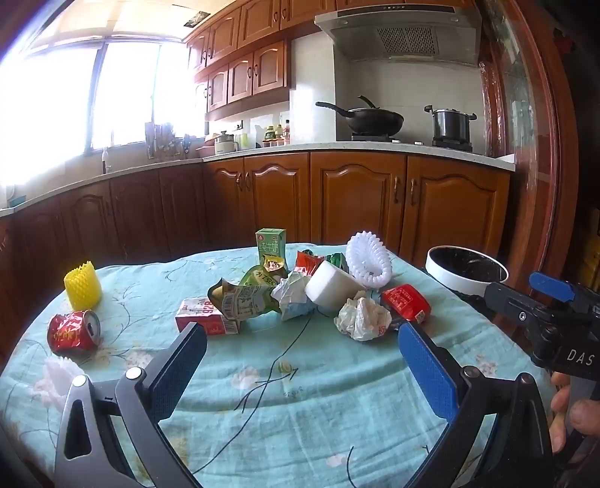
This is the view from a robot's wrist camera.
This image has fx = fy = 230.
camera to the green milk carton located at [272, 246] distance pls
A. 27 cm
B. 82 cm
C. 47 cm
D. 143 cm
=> C
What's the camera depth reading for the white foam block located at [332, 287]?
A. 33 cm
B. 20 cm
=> A
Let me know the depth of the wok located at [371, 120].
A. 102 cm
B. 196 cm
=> A
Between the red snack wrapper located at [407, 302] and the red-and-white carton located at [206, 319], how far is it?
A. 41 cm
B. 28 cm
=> B
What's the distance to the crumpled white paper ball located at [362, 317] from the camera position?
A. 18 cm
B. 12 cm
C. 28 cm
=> C
